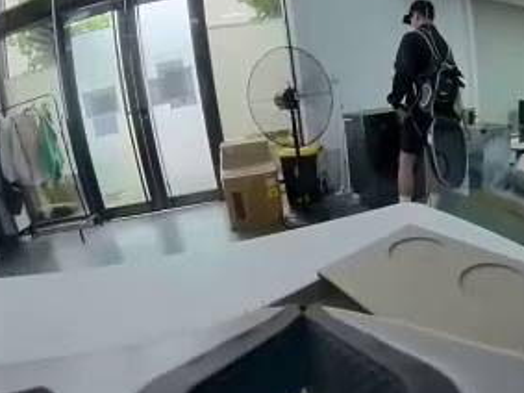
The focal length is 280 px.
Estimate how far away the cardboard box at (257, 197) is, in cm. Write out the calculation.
True span ≈ 46.5 cm
Edges: (226, 202), (279, 194)
Span in pixels = sqrt((279 - 226)^2 + (202 - 194)^2) = 54 px
Distance = focal length * true span / span in pixels = 280 * 46.5 / 54 = 241.1 cm
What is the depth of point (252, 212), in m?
2.385
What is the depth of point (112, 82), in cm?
259.9
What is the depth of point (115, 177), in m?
2.782
